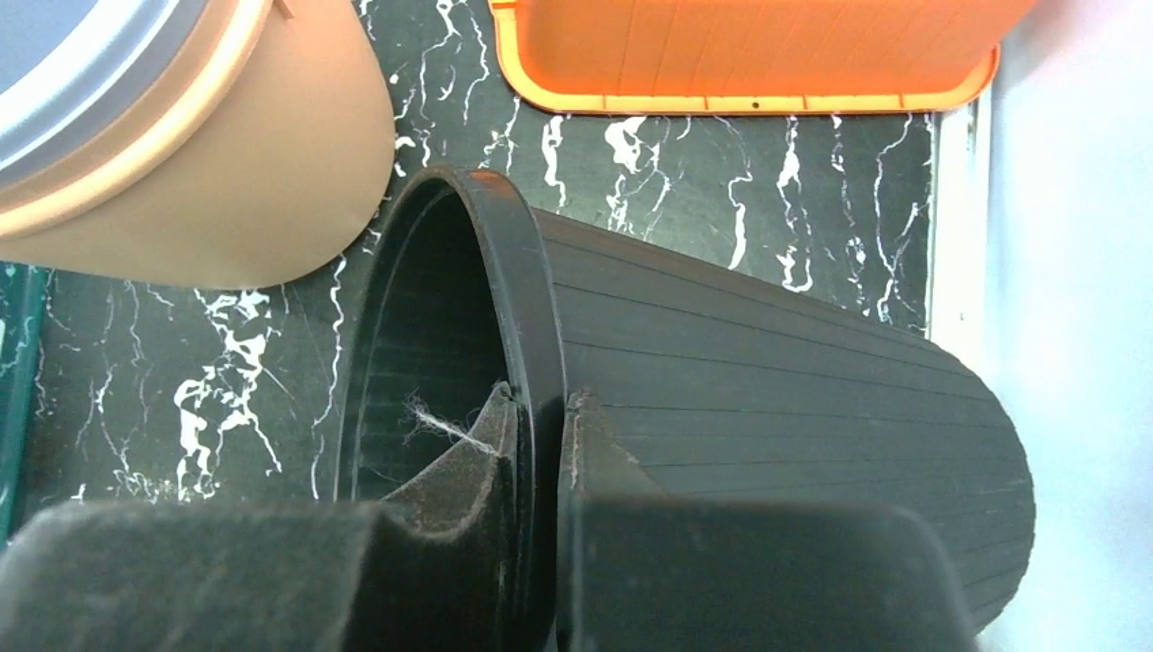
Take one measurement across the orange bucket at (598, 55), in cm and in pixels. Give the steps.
Real size ≈ 37.7 cm
Edge pixels: (499, 57), (998, 57)
Size in pixels = 998 - 499 = 499 px
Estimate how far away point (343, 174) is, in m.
0.336
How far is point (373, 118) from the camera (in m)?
0.352
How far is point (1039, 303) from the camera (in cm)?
41.8
